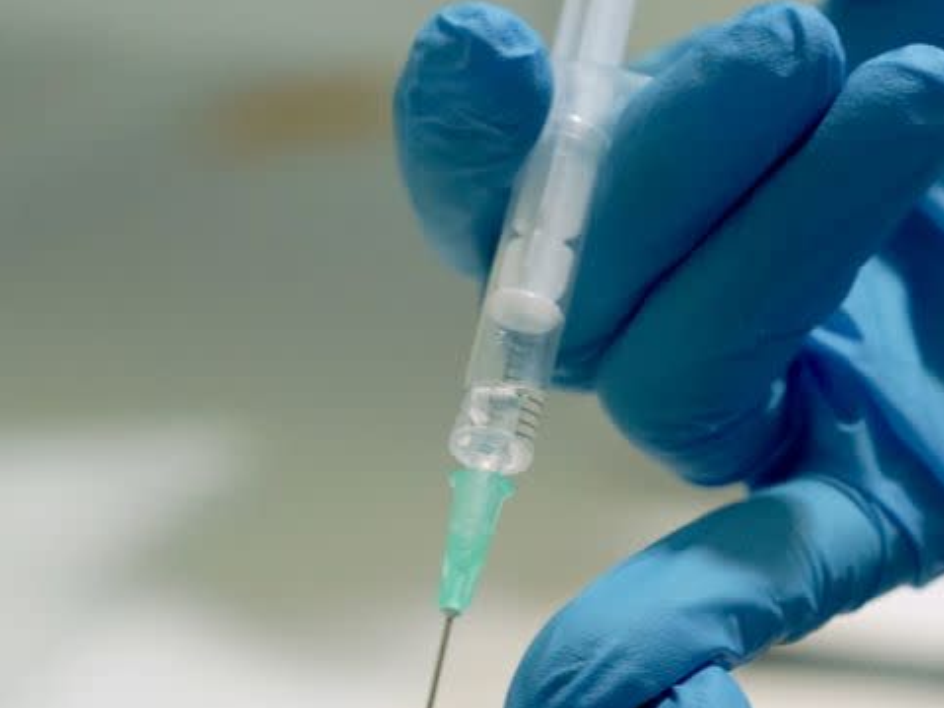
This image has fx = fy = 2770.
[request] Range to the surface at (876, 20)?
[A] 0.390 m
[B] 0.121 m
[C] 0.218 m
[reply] A
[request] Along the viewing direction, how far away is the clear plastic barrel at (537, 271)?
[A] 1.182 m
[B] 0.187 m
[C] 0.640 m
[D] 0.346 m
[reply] D
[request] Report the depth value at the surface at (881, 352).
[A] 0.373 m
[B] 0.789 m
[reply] A
